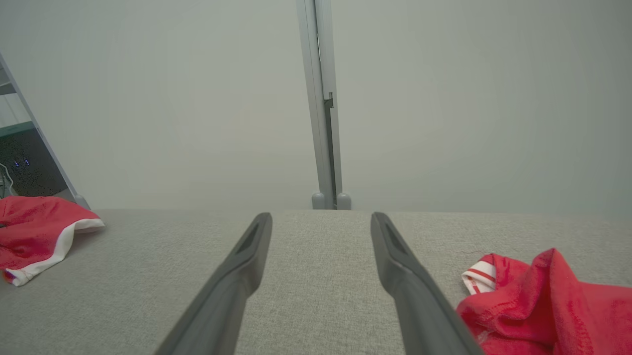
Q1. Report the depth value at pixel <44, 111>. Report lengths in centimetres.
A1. 80.8

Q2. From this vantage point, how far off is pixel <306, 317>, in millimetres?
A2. 188

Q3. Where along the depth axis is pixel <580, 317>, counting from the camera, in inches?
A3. 4.4

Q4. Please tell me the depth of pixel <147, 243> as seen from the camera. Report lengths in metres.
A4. 0.323

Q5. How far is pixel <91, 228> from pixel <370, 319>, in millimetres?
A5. 438

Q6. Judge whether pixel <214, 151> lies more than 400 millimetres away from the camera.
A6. Yes

